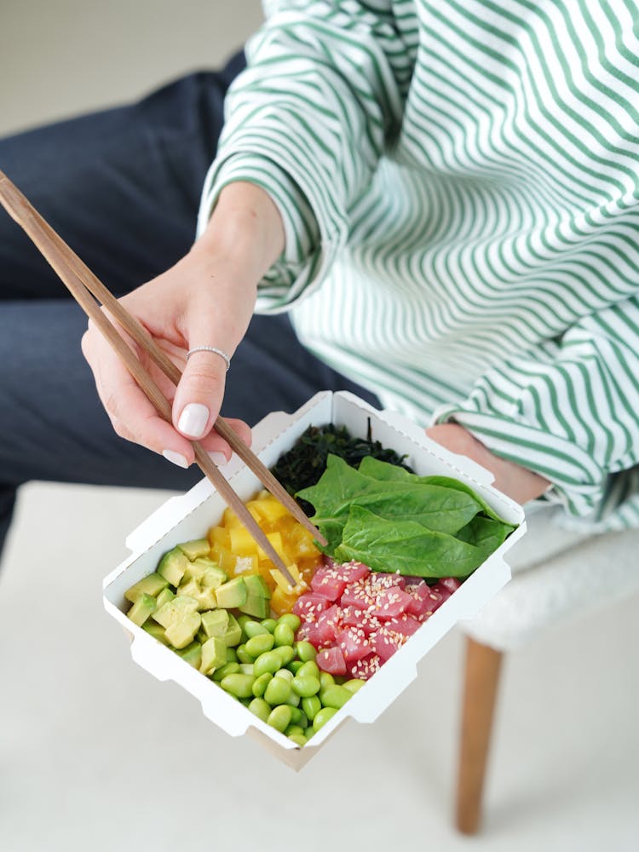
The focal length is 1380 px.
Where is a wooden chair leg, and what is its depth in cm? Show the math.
Location: (476, 730)
Opposite edges: (466, 832), (483, 645)
Span in the image = sqrt((483 - 466)^2 + (832 - 645)^2) = 188 px
Actual span: about 13.5 cm
Distance from the camera = focal length * actual span / span in the image = 1380 * 13.5 / 188 = 99.1 cm
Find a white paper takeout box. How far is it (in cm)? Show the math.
Location: (244, 483)
Opposite edges: (131, 653), (489, 473)
Span in the image = sqrt((489 - 131)^2 + (653 - 473)^2) = 401 px
Actual span: about 18.8 cm
Distance from the camera = focal length * actual span / span in the image = 1380 * 18.8 / 401 = 64.7 cm
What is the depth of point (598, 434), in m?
0.764
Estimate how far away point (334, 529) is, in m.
0.673
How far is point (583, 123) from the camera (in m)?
0.725
